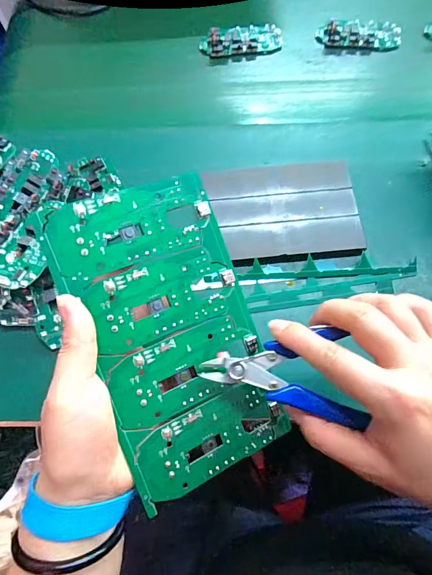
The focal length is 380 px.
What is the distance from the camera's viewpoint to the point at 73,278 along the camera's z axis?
0.217 metres

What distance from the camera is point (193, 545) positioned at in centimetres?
41.5

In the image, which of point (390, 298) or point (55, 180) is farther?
point (55, 180)

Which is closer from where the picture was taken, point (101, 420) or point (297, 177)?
point (101, 420)

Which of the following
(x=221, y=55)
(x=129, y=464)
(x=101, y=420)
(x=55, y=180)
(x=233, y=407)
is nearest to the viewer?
(x=101, y=420)

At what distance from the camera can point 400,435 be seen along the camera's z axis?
188 millimetres

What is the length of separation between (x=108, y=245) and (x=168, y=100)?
10.91 inches

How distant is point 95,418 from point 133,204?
127 mm

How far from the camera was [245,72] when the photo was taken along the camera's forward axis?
436mm

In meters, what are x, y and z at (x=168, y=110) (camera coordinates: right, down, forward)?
(-0.054, -0.199, 0.424)

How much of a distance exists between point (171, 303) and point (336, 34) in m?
0.406

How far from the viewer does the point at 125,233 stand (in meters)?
0.231

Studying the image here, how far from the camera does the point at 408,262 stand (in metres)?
0.339

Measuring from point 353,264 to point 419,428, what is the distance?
0.590ft

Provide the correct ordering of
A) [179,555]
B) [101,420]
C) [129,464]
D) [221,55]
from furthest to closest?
[221,55] → [179,555] → [129,464] → [101,420]

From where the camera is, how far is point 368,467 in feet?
0.681

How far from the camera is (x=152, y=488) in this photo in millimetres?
225

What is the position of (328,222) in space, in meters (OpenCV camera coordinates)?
(0.104, -0.060, 0.346)

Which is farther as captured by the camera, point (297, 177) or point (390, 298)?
point (297, 177)

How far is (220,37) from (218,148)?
0.516 ft

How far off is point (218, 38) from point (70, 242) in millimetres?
363

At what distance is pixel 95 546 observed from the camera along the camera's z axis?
0.698 feet

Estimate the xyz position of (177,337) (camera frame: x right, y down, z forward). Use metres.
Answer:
(-0.025, 0.032, 0.239)
